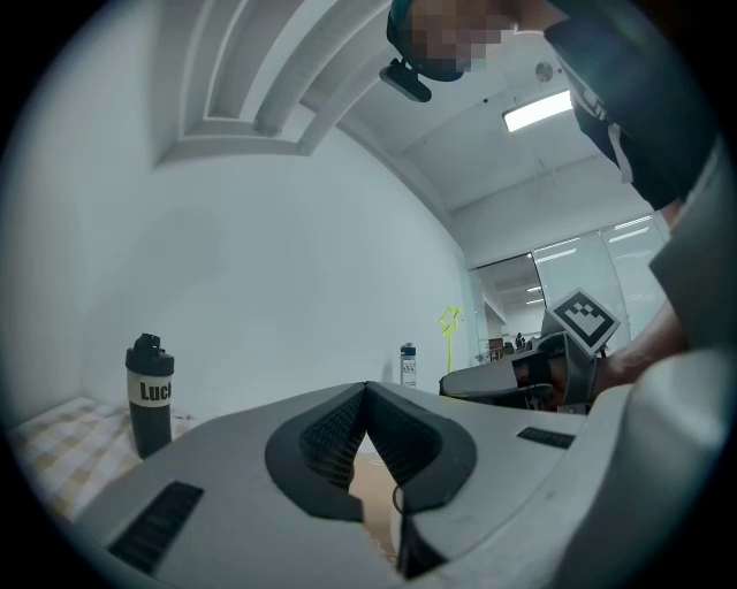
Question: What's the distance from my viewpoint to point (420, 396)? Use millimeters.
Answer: approximately 84mm

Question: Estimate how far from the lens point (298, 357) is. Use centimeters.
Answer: approximately 52.3cm

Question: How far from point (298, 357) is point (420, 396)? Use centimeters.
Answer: approximately 53.0cm

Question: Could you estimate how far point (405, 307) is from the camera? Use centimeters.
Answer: approximately 100.2cm

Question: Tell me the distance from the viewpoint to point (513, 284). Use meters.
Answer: approximately 3.763m

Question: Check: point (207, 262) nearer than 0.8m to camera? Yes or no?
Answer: yes

